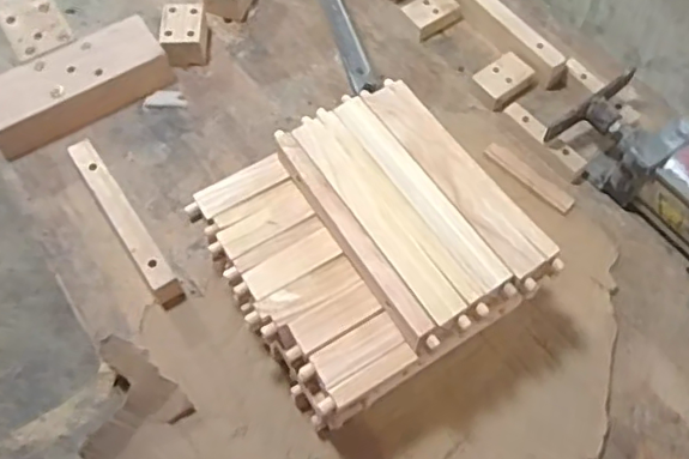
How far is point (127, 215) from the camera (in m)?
0.792
